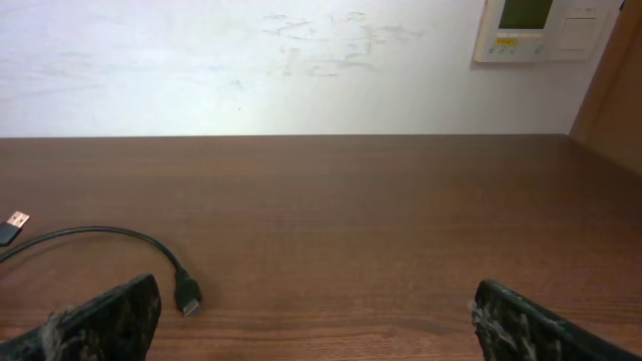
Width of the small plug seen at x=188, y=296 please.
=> It measures about 0.024 meters.
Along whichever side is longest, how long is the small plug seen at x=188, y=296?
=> Around 0.040 meters, longest side.
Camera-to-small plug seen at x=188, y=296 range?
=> I'd say 0.285 meters.
